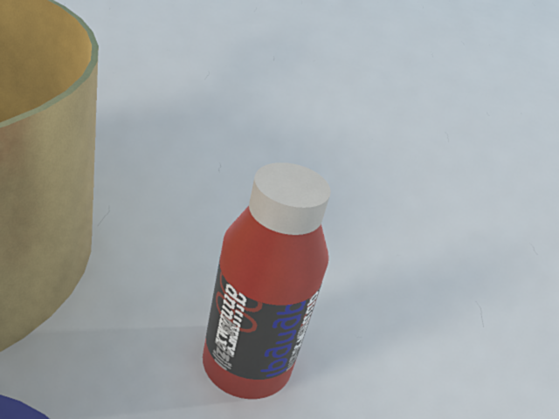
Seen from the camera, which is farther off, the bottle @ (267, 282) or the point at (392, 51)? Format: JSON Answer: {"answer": "point at (392, 51)"}
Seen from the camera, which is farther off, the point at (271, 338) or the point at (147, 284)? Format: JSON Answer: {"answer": "point at (147, 284)"}
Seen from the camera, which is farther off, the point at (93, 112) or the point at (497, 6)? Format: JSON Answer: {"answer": "point at (497, 6)"}
